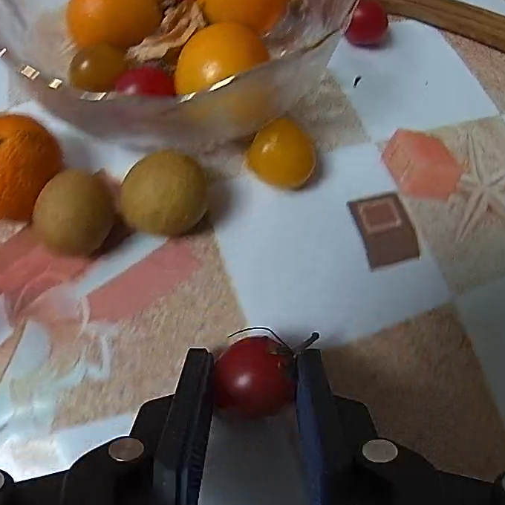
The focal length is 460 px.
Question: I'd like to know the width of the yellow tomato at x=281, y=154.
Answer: about 2.1 cm

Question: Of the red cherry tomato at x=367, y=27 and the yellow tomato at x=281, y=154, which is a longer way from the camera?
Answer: the red cherry tomato

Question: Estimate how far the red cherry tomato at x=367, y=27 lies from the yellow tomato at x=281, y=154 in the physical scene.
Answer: about 8.1 cm

